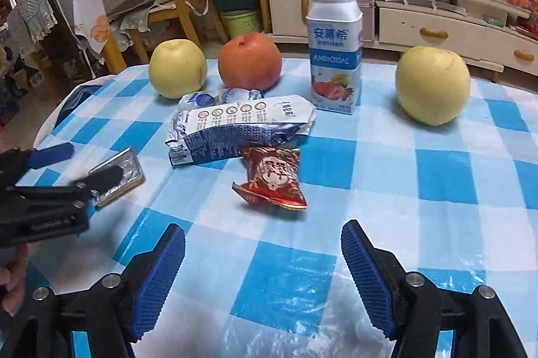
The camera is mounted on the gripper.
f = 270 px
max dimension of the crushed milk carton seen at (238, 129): 0.138 m.
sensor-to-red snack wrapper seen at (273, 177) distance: 0.187 m.
